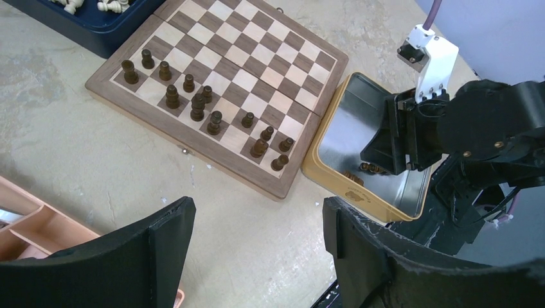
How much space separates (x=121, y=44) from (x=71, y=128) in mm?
127

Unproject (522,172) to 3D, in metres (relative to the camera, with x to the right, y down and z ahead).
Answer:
(0.362, 0.023, 0.402)

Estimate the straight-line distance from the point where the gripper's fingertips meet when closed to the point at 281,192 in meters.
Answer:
0.224

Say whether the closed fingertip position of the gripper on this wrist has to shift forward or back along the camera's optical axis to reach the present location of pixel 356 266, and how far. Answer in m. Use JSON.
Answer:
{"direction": "back", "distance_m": 0.050}

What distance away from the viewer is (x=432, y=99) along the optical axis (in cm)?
31.8

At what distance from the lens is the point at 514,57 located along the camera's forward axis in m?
0.605

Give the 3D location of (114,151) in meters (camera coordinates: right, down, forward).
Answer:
(-0.202, -0.006, 0.343)

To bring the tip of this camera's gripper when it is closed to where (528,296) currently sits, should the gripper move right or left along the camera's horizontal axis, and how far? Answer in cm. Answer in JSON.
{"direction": "right", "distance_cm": 4.1}

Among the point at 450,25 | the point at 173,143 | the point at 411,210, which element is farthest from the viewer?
the point at 450,25

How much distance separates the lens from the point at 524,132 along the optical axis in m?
0.190

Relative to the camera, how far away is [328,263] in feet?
1.267

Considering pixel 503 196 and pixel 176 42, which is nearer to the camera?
pixel 176 42

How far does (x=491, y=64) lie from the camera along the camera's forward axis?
0.644m

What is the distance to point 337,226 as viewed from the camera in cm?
12.7

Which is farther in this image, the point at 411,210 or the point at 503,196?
the point at 503,196

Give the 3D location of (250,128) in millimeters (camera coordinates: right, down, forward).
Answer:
(-36, -40, 385)

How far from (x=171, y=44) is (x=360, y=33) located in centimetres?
36.9

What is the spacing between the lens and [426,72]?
0.976 feet

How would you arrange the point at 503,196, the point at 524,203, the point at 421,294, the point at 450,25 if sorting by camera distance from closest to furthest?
the point at 421,294 → the point at 503,196 → the point at 524,203 → the point at 450,25

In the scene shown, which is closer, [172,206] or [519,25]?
[172,206]

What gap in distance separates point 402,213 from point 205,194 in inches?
10.62

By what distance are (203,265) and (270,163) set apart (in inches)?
6.09

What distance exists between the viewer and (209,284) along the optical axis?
0.332m

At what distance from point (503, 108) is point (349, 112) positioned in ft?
0.929

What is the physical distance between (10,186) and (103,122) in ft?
0.383

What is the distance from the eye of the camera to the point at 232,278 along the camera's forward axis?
342 mm

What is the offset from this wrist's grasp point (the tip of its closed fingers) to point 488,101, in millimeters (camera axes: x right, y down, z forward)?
(166, -66, 57)
